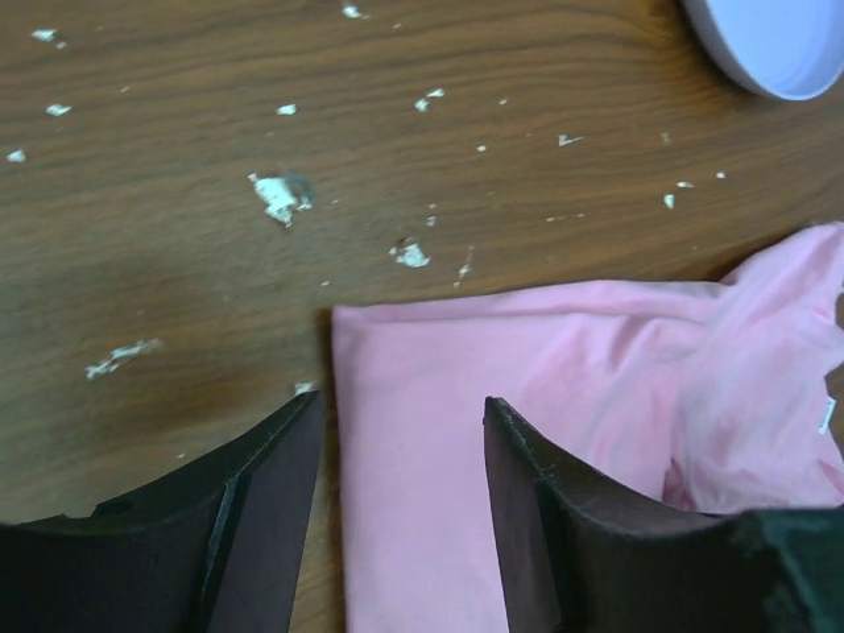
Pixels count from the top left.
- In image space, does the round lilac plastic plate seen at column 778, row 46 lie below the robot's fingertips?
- No
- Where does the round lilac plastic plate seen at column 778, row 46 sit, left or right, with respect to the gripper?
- Right
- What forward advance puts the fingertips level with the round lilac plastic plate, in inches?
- 11.9 inches
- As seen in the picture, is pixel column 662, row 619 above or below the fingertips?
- Below
